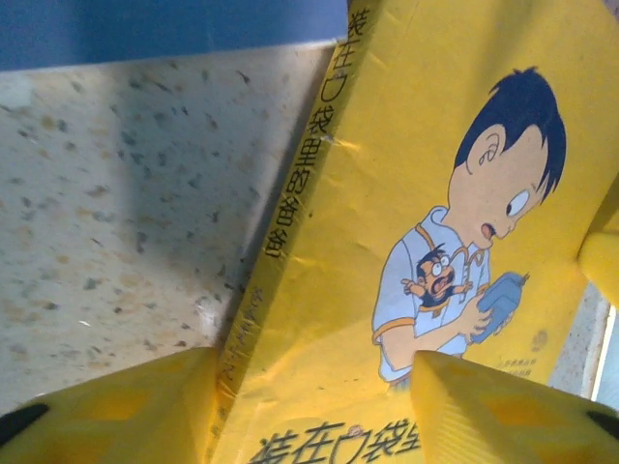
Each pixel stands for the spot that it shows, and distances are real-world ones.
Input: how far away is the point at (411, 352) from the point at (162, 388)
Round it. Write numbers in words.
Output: eight centimetres
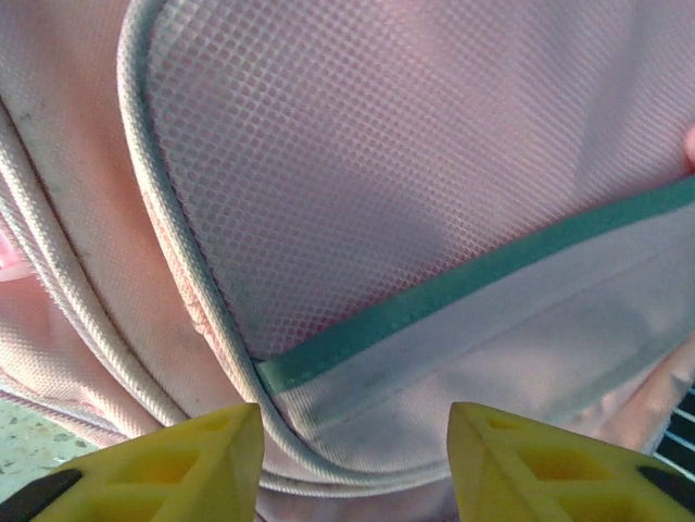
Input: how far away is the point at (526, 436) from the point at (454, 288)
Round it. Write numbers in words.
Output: five centimetres
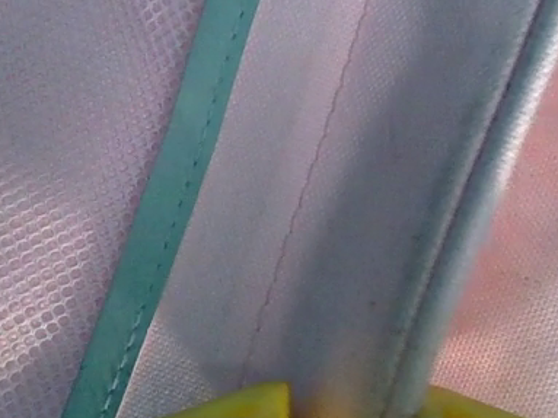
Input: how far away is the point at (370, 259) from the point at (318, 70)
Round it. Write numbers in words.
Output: four centimetres
